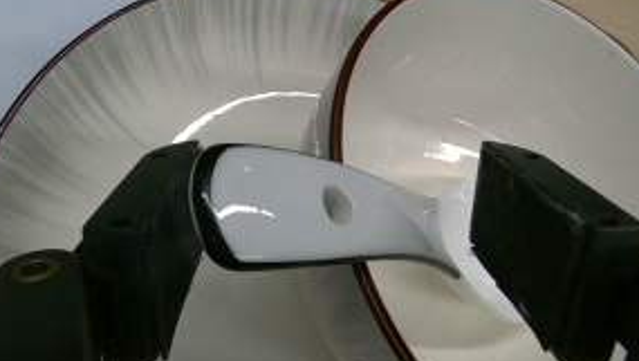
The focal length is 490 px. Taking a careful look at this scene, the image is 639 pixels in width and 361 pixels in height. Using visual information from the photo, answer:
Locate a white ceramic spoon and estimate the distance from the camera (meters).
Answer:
(315,216), 0.063 meters

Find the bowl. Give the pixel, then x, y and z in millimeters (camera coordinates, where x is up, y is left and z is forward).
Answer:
[528, 77], at (30, -60, 141)

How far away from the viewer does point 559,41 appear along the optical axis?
0.135 m

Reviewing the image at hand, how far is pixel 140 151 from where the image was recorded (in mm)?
141

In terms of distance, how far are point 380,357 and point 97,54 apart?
4.10 inches

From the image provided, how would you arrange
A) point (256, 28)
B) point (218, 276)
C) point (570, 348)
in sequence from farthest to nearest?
point (256, 28) > point (218, 276) > point (570, 348)

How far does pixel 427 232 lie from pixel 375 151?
0.245 feet

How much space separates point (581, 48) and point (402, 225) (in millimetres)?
90

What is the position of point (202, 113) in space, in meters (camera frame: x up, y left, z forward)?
(0.021, 0.037, 0.153)

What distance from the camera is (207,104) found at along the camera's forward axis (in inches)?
6.09

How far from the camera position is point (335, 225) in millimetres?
65

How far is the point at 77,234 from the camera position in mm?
126

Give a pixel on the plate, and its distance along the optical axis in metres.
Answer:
(124, 77), 0.136 metres

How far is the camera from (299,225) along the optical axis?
6.5cm

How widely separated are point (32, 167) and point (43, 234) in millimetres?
17

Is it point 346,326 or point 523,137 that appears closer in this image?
point 346,326

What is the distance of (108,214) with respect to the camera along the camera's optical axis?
0.073 metres

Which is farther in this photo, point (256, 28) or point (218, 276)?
point (256, 28)

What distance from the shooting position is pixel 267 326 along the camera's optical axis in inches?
5.42

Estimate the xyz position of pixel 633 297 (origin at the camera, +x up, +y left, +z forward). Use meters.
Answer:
(-0.016, -0.044, 0.068)
